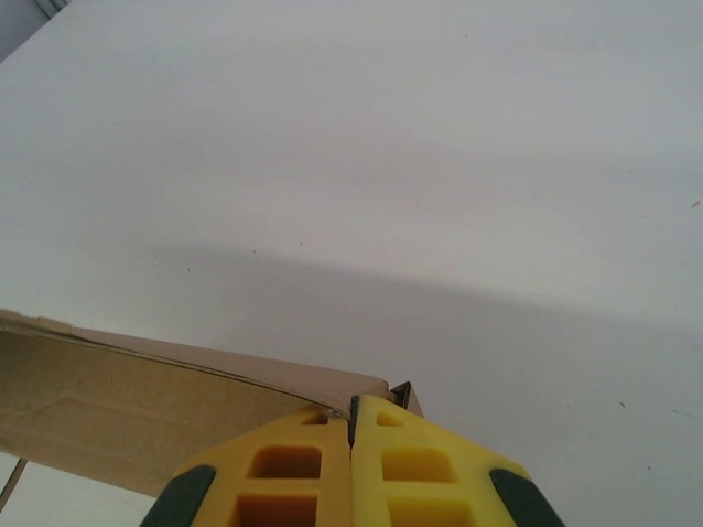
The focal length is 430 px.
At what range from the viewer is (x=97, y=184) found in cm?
37.9

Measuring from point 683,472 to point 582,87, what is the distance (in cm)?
25.2

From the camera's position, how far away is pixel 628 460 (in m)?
0.180

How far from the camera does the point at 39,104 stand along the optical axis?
49.4cm

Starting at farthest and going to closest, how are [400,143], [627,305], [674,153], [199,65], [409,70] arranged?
[199,65], [409,70], [400,143], [674,153], [627,305]

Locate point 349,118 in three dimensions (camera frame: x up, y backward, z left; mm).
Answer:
(117, -348, 1)

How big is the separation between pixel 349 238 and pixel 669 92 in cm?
23.7

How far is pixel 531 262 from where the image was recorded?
24.0 centimetres

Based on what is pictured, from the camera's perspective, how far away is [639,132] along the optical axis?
27.2 centimetres

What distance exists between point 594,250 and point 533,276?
36mm

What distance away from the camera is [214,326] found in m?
0.267

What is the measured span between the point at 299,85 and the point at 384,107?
0.310 ft

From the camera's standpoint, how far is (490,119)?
310 mm

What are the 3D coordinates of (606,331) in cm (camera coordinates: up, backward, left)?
(-3.4, -21.0, -12.6)

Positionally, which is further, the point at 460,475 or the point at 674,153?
the point at 674,153

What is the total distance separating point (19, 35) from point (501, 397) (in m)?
0.786

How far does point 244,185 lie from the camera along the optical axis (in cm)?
33.2

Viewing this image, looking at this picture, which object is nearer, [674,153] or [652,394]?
[652,394]

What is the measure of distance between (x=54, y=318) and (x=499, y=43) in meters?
0.405

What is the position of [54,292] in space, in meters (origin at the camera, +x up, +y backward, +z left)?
(-0.022, -0.316, 0.219)

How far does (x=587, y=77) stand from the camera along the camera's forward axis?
31.0 cm

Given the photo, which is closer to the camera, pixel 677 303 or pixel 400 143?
pixel 677 303

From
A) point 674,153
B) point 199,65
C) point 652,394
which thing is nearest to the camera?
point 652,394
